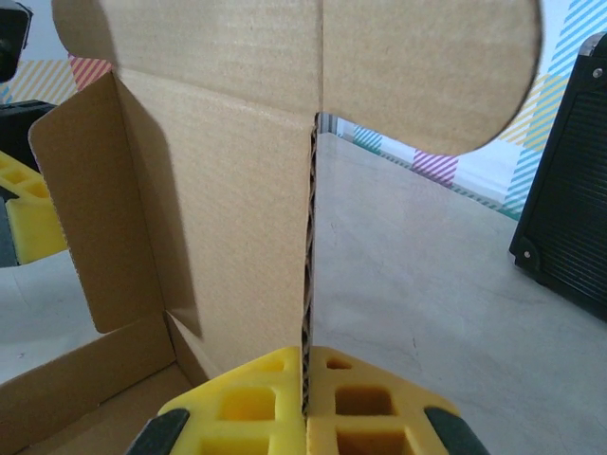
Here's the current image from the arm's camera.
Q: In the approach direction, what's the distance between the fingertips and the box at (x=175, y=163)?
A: Approximately 5.9 cm.
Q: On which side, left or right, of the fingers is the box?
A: Left.
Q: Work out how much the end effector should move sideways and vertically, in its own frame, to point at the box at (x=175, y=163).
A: Left 4.5 cm, up 3.5 cm.
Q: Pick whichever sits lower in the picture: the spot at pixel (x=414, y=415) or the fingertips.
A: The spot at pixel (x=414, y=415).
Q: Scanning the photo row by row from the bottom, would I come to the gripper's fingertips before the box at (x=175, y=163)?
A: Yes.
